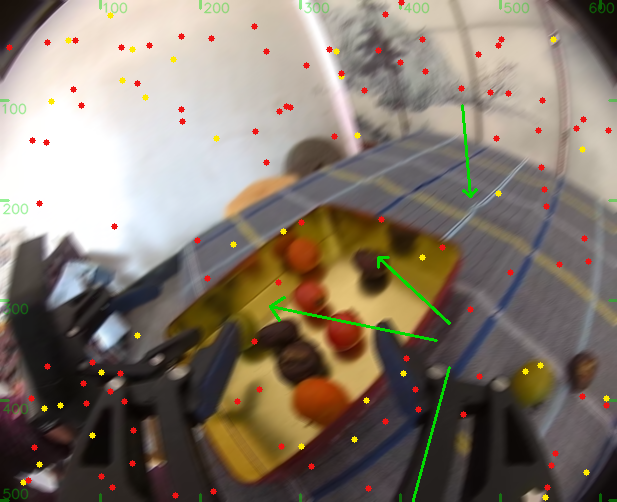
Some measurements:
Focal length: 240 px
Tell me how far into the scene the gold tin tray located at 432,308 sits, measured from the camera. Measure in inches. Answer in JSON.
{"result_in": 5.6}
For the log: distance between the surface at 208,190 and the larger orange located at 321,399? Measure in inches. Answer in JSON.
{"result_in": 62.6}
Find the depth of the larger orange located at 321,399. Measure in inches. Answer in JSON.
{"result_in": 5.1}
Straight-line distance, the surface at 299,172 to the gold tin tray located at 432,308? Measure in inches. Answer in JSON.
{"result_in": 61.7}
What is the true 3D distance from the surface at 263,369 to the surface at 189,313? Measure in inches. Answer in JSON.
{"result_in": 3.7}
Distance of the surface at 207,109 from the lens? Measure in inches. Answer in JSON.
{"result_in": 45.7}
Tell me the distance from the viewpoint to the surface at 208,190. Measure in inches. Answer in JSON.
{"result_in": 57.2}
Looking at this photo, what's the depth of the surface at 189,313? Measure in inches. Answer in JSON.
{"result_in": 8.5}
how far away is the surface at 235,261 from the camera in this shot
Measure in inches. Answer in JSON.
{"result_in": 13.0}
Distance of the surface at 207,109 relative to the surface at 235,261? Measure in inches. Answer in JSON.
{"result_in": 53.9}
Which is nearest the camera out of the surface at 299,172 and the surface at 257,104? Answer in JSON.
{"result": "surface at 257,104"}
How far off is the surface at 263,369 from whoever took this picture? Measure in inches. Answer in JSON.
{"result_in": 7.8}
